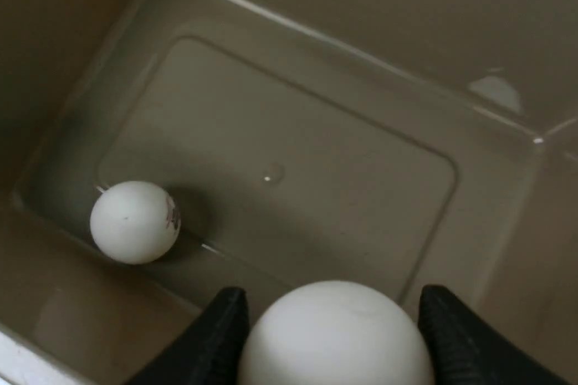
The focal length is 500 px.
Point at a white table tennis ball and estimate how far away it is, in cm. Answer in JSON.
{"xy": [136, 223], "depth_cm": 23.2}
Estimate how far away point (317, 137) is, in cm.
26.8
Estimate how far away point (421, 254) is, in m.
0.251
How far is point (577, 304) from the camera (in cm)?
17.9
